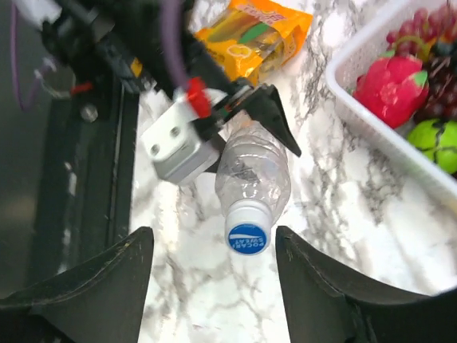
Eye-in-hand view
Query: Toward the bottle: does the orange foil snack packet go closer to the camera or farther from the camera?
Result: closer
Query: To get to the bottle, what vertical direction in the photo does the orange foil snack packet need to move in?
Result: down
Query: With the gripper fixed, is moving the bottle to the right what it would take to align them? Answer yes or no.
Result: No.
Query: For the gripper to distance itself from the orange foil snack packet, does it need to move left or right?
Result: left
